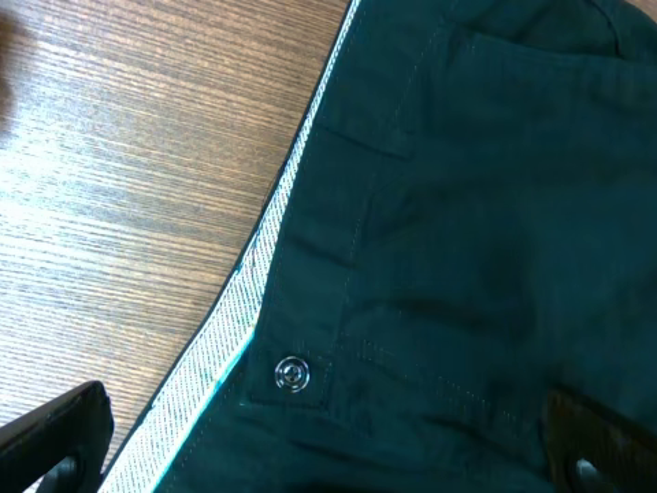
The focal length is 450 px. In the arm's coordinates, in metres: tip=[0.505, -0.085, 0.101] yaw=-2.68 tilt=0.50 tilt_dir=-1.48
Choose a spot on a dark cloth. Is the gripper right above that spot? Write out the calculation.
Dark cloth: at (522, 254)
Spot straight below the gripper: (281, 324)
Offset right in the picture ≈ 0.117 m
Offset up in the picture ≈ 0.033 m
Picture right, in the arm's axes = (cos(yaw), sin(yaw)) = (cos(-2.68), sin(-2.68)) = (-0.895, -0.445)
Picture up, in the arm's axes = (-sin(yaw), cos(yaw)) = (0.445, -0.895)
Move = offset right · picture right + offset up · picture up = 0.117 · (-0.895, -0.445) + 0.033 · (0.445, -0.895) = (-0.090, -0.082) m
New position = tip + move = (0.505, -0.085) + (-0.090, -0.082) = (0.415, -0.167) m
Distance to move = √((-0.090)² + (-0.082)²) = 0.122 m
Lined up (within 0.02 m)? 0.122 ≥ 0.02, so no
